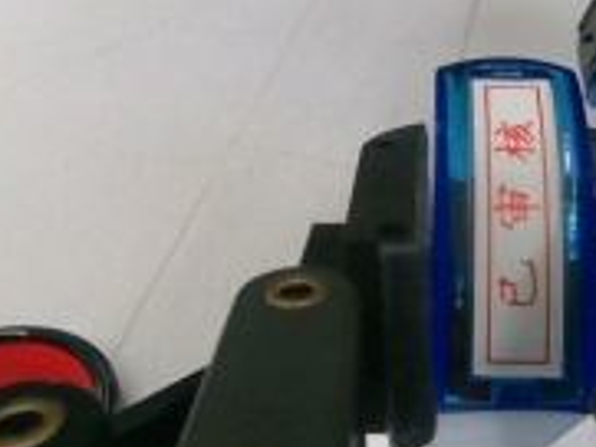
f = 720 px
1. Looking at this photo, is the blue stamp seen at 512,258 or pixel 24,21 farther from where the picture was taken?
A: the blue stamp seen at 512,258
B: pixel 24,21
B
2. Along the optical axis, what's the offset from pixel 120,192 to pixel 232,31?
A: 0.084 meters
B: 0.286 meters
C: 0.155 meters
A
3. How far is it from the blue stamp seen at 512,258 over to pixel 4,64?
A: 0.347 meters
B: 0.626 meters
A
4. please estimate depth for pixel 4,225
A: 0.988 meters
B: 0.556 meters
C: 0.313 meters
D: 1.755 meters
C
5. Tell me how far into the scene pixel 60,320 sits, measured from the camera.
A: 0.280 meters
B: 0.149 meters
A
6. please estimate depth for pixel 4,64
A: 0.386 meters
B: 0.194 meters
A
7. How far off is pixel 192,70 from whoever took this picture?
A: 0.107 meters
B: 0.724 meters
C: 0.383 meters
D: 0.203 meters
C
